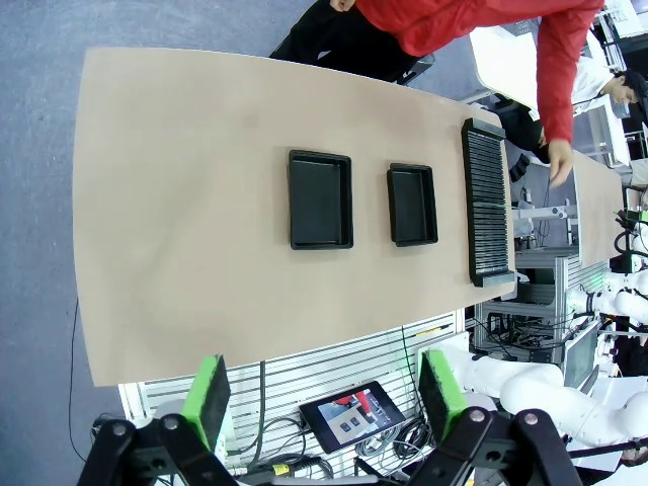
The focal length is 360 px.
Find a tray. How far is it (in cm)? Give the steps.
Location: (318, 176)
Endpoints: (290, 200), (352, 198)
Size in the image = sqrt((352 - 290)^2 + (200 - 198)^2) = 62 px
Physical size: about 12.8 cm
Distance from the camera = focal length * physical size / size in the image = 360 * 12.8 / 62 = 74.3 cm
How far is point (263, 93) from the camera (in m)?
0.665
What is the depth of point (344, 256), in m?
0.760
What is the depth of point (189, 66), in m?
0.587
